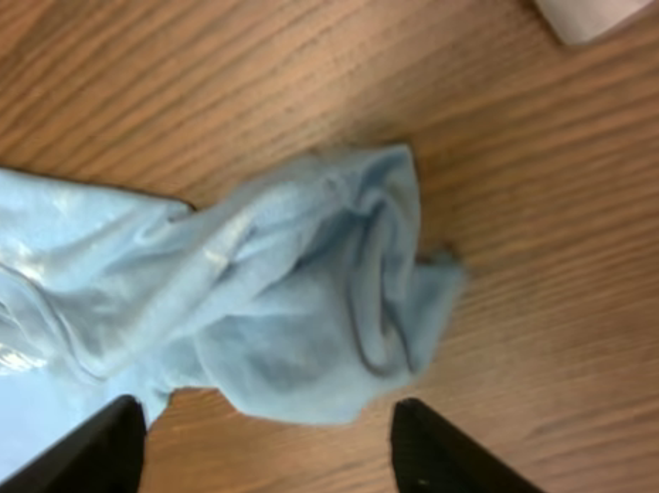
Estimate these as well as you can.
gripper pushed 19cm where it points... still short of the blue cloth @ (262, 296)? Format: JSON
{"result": false}
